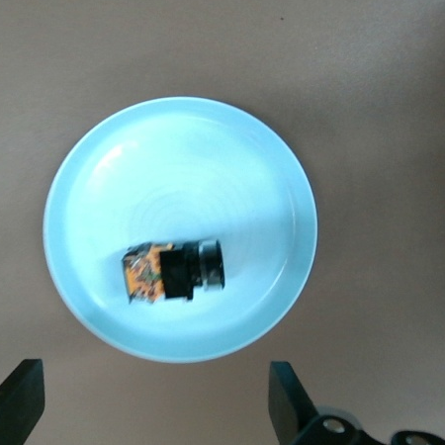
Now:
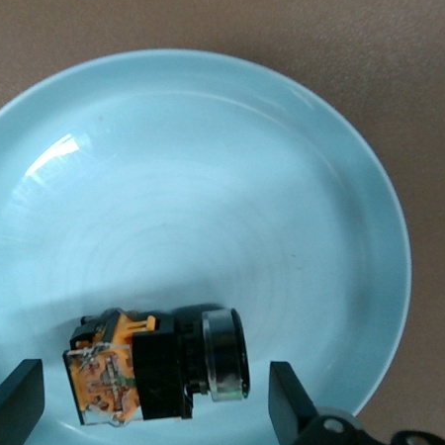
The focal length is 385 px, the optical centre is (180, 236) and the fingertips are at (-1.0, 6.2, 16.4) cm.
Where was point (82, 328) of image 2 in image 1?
[130, 250]
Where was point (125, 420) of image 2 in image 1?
[154, 300]
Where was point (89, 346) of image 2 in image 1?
[135, 256]
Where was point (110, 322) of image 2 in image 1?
[146, 247]
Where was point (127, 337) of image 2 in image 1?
[156, 252]
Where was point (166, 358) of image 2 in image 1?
[178, 262]
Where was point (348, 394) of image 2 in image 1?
[289, 290]
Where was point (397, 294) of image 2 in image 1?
[311, 232]
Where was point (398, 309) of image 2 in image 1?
[312, 241]
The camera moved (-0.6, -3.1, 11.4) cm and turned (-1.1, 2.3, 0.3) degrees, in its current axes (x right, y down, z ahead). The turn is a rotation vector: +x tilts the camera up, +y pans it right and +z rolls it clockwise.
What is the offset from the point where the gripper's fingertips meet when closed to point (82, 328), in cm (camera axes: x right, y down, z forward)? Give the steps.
Same point in image 1: (130, 250)
Lens distortion: small
With the camera's turn undone = (130, 250) rotated by (1.1, -2.3, -0.3) degrees = (114, 243)
Parallax in y = 243 − 328 = -85 px
Pixels from centre = 243 − 236 = 7 px
Depth = (focal length × move down − pixels from centre × move ahead) / parallax = (385 × (-3.1) − 7 × 11.4) / (-85) = (-1193.5 − 79.8) / (-85) = -1273.3 / (-85) = 15.0 cm
Right of the camera = (x − centre x) × depth / focal length = (82 − 180) × 15.0 / 385 = -3.8 cm
Down from the camera = (y − centre y) × depth / focal length = (328 − 236) × 15.0 / 385 = 3.6 cm
Offset = (right, down, depth) − fingertips = (-3.8, 3.6, 15.0) − (-1.0, 6.2, 16.4) = (-2.8, -2.6, -1.4) cm
Would the fingertips close on that exact spot? no
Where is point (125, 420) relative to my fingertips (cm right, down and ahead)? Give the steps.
Same point in image 1: (154, 300)
Lens distortion: small
With the camera's turn undone = (154, 300) rotated by (1.1, -2.3, -0.3) degrees = (139, 293)
Parallax in y = 293 − 420 = -127 px
Pixels from centre = 293 − 236 = 57 px
Depth = (focal length × move down − pixels from centre × move ahead) / parallax = (385 × (-3.1) − 57 × 11.4) / (-127) = (-1193.5 − 649.8) / (-127) = -1843.3 / (-127) = 14.5 cm
Right of the camera = (x − centre x) × depth / focal length = (125 − 180) × 14.5 / 385 = -2.1 cm
Down from the camera = (y − centre y) × depth / focal length = (420 − 236) × 14.5 / 385 = 6.9 cm
Offset = (right, down, depth) − fingertips = (-2.1, 6.9, 14.5) − (-1.0, 6.2, 16.4) = (-1.1, 0.7, -1.9) cm
Would the fingertips close on that exact spot? yes
